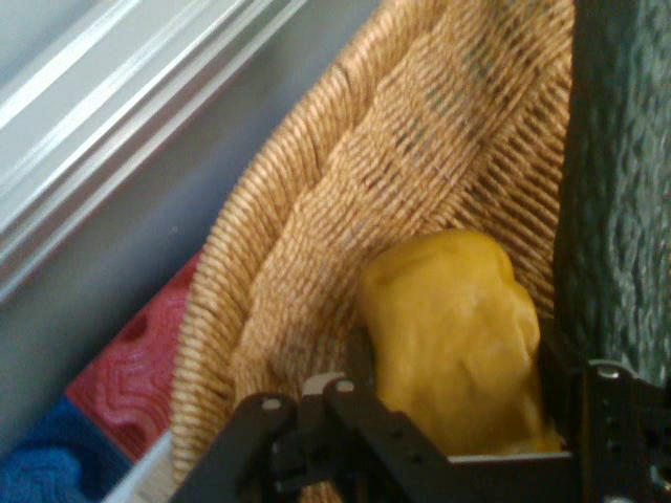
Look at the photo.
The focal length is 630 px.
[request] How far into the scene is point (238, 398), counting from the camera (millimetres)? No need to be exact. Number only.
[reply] 194
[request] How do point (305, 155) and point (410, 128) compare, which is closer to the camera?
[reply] point (305, 155)
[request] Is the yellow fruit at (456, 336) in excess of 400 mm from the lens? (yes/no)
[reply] no
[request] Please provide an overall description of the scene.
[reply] The view looks into a woven basket holding a smooth, rounded object and a long, dark item with a textured surface. Dark mechanical gripper parts extend in from the bottom of the view. Outside the basket are a ridged metallic surface and some coloured patterned material.
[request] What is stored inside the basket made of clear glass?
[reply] The basket is not made of clear glass; it is woven from tan, cord-like strands.
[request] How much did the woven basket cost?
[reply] The price of the basket cannot be determined from the photo.
